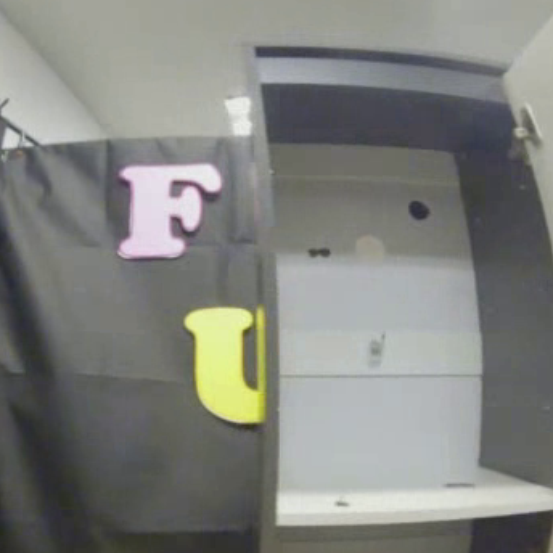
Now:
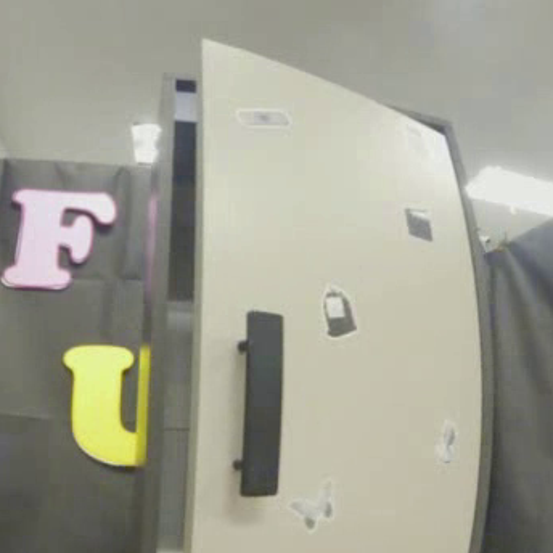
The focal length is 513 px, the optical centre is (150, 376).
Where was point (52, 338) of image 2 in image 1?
[172, 304]
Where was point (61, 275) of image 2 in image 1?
[176, 244]
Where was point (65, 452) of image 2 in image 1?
[190, 412]
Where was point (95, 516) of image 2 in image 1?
[221, 474]
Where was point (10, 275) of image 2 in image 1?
[126, 247]
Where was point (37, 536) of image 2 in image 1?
[167, 497]
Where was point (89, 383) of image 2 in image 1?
[210, 344]
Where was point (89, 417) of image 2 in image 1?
[212, 377]
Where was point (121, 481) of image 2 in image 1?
[245, 438]
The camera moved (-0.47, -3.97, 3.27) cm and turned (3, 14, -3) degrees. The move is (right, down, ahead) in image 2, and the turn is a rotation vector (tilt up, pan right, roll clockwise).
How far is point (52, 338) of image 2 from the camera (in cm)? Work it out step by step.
Same point in image 1: (172, 304)
Lens distortion: too large to triangulate
Depth ≈ 133.8 cm
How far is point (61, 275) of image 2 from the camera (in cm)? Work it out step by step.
Same point in image 1: (176, 244)
Lens distortion: too large to triangulate
Depth ≈ 139.6 cm
